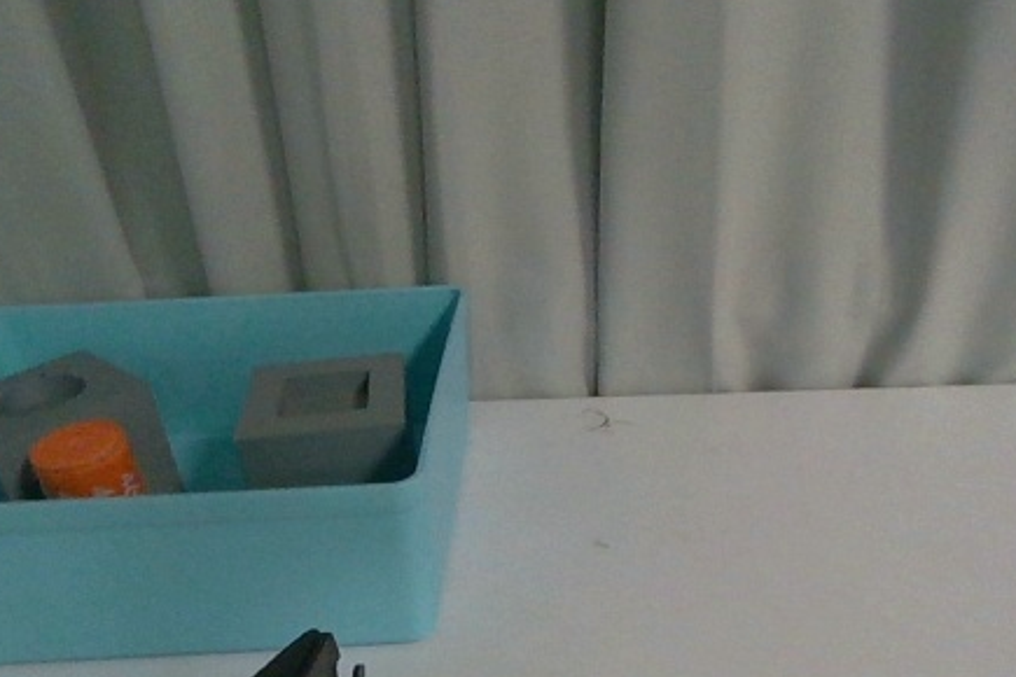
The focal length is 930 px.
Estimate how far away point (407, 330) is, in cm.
62.4
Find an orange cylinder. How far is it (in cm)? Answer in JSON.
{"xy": [82, 458], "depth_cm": 47.2}
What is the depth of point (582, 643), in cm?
47.3
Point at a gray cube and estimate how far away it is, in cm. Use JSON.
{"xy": [323, 423], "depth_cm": 49.8}
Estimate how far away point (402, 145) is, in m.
0.586
